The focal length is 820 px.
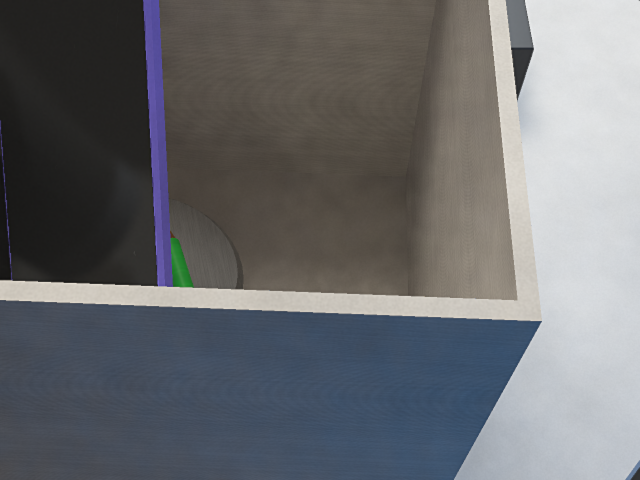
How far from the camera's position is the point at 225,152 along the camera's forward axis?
0.454m

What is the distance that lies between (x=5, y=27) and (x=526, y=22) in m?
0.287

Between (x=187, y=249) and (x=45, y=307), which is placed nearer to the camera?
(x=45, y=307)

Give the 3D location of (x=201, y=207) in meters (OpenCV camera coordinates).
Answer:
(-0.066, -0.018, 0.454)

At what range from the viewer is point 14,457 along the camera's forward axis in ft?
0.942

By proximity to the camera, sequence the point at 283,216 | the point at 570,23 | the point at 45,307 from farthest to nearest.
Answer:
1. the point at 570,23
2. the point at 283,216
3. the point at 45,307

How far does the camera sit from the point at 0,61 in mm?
300

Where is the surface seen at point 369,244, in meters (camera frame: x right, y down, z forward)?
(0.027, 0.002, 0.443)

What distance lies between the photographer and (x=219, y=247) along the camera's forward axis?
39.3cm

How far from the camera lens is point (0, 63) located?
300mm

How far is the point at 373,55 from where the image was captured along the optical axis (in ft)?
1.264

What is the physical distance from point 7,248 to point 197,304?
20.9 cm

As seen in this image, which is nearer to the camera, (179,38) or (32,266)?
(32,266)

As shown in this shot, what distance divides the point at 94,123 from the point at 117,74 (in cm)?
2.0

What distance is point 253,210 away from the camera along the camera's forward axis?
0.454m

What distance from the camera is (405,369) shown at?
0.206 metres

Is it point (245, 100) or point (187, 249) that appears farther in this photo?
point (245, 100)

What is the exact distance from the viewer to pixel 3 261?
35.7 centimetres

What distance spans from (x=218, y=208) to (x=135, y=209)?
0.167 m

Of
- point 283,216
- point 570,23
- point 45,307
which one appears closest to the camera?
point 45,307

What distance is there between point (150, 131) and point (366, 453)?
5.12 inches

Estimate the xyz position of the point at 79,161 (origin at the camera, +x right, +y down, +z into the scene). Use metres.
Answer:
(-0.086, -0.028, 0.293)

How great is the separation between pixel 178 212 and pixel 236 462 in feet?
0.496
